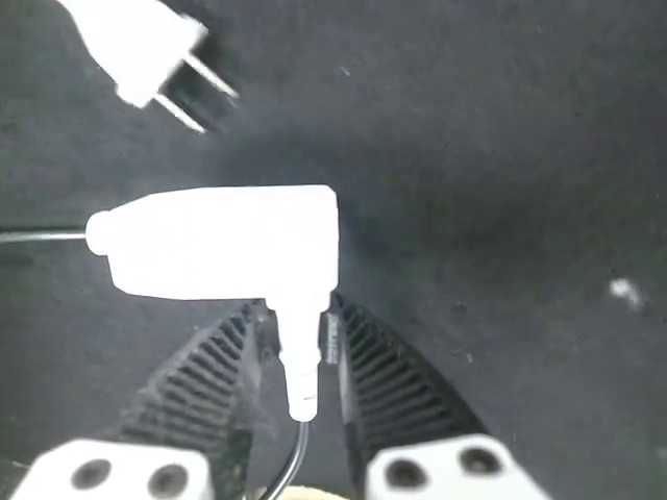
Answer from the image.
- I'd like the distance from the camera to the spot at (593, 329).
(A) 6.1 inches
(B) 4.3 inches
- A
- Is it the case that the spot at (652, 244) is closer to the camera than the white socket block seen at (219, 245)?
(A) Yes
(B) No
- B
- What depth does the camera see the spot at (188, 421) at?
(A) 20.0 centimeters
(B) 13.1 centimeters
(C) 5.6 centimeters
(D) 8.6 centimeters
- D
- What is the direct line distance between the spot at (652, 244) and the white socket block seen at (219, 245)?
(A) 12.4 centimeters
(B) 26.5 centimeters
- A
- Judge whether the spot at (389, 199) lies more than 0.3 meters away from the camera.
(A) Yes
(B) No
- B
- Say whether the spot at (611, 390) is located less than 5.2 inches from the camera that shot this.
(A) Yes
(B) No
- B
